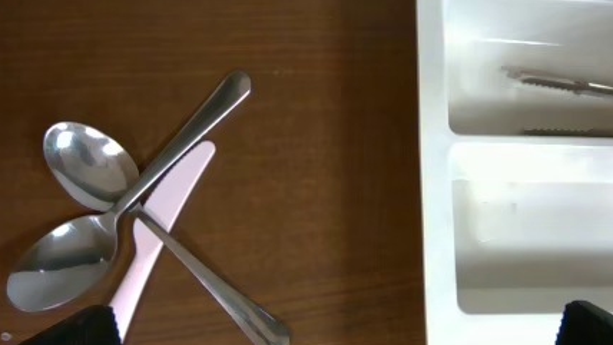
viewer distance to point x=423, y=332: 29 centimetres.
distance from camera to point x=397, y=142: 32 centimetres.
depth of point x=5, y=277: 29 centimetres.
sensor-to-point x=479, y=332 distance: 25 centimetres.
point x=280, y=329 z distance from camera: 29 centimetres.
